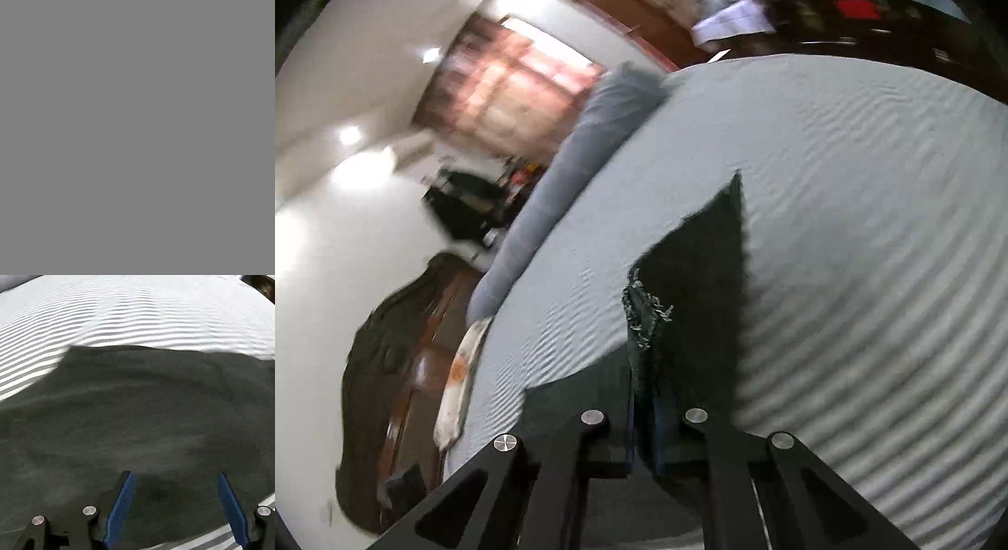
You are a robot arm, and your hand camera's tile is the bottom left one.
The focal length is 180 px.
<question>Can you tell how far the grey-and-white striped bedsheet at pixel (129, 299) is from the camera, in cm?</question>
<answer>around 36.9 centimetres</answer>
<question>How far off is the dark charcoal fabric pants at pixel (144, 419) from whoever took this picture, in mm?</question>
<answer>around 204 millimetres</answer>
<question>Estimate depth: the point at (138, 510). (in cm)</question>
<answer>around 15.8 centimetres</answer>
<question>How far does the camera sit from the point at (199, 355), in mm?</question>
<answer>around 260 millimetres</answer>
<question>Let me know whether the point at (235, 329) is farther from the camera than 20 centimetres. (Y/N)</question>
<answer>Y</answer>
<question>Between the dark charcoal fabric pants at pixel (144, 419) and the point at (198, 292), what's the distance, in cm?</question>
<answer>around 44.2 centimetres</answer>
